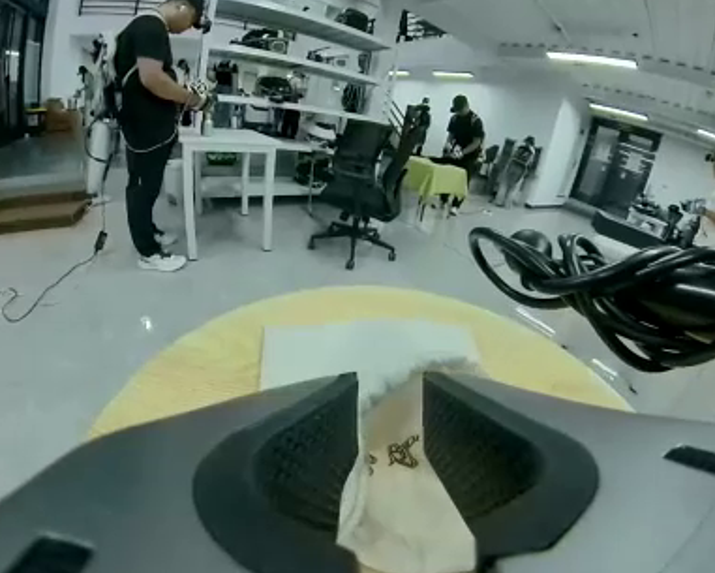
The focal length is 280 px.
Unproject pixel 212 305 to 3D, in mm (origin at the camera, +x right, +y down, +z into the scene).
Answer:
(-762, 113, 1453)

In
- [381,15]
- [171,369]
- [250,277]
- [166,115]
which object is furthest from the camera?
[381,15]

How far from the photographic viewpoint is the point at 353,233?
214.1 cm

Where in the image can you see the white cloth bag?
(402, 510)

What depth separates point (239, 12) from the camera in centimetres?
177.0

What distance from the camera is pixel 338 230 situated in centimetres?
227.7

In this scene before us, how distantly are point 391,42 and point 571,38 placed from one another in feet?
8.890

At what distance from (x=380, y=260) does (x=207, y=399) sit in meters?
2.008

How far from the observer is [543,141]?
179.73 inches

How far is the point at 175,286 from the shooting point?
151.2 centimetres

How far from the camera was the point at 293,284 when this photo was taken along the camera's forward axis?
1.736m

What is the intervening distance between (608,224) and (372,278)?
1430 millimetres

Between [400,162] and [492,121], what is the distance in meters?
4.861

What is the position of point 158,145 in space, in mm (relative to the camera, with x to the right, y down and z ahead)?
(-1087, -707, 1255)

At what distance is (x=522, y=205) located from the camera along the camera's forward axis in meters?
5.261

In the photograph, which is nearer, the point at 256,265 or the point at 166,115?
the point at 166,115

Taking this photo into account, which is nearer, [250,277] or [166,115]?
[166,115]

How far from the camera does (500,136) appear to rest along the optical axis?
5074 millimetres
